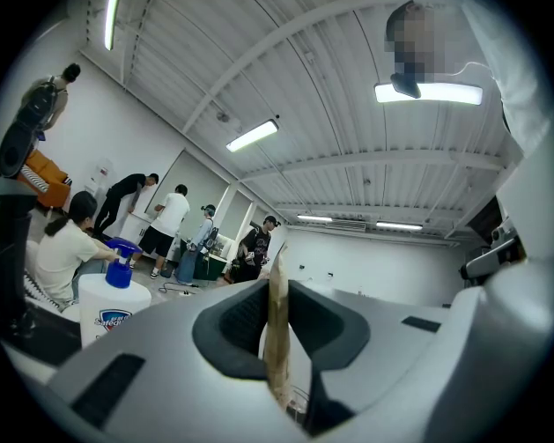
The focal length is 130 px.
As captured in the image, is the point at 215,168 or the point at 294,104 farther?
the point at 215,168

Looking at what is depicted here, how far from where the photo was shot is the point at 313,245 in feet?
14.914

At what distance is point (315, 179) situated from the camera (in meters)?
2.778

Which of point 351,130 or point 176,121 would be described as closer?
point 351,130

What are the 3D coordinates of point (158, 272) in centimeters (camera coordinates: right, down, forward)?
(-190.3, 83.7, 164.4)

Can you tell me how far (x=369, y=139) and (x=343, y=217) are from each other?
107.87 inches

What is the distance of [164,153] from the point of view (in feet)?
6.950

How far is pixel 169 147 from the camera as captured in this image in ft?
7.129

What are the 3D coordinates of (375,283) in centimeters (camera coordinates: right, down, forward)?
(284.4, 180.1, 315.8)

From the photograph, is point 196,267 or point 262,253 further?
point 196,267

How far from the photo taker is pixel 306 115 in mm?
1518

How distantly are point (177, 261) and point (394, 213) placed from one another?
16.321 feet

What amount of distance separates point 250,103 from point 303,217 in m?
3.331

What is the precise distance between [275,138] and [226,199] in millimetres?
2072

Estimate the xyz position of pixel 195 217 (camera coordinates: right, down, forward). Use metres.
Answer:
(-1.972, -0.098, 2.912)

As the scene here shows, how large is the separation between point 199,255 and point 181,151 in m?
2.340

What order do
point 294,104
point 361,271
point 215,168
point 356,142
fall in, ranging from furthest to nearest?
1. point 361,271
2. point 215,168
3. point 356,142
4. point 294,104

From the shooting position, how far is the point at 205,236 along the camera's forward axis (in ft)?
6.780

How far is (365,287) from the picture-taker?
326.4 centimetres

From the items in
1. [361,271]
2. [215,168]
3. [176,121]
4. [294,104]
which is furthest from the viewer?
[361,271]

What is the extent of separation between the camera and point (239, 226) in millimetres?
3918

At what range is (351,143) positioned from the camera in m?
1.664

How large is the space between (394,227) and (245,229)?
176.78 inches
